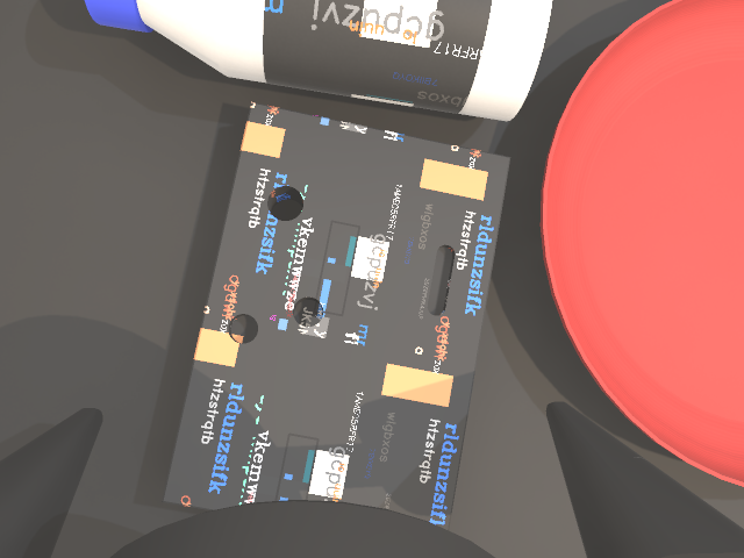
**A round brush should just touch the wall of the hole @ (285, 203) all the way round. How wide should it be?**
1.0 centimeters

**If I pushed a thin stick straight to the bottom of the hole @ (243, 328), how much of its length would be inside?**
0.6 centimeters

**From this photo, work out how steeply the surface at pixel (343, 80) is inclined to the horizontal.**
81°

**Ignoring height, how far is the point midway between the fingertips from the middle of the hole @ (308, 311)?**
2.6 centimeters

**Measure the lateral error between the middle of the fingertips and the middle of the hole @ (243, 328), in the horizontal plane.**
3.0 centimeters

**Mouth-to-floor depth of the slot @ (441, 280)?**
0.3 centimeters

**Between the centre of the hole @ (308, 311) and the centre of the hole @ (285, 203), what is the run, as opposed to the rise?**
3.1 centimeters

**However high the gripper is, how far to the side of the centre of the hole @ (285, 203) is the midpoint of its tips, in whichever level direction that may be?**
5.7 centimeters

